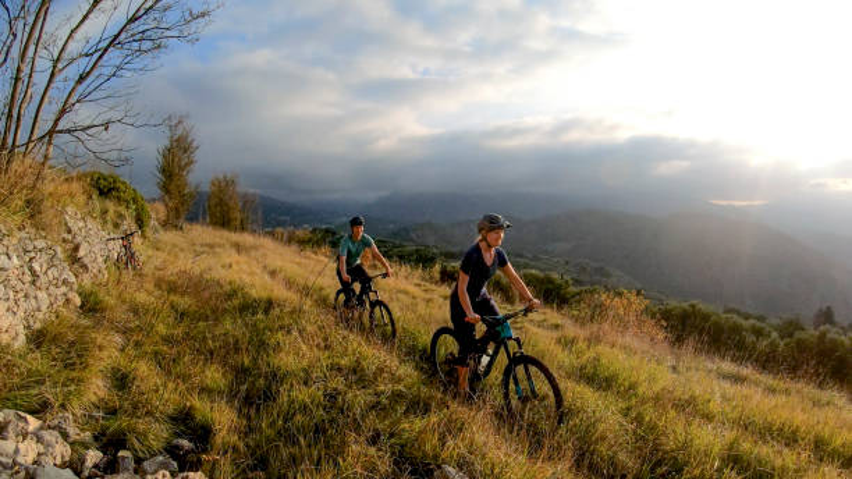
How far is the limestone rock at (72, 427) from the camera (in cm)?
348.4
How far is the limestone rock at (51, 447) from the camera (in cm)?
320.0
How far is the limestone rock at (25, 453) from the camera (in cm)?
298.4
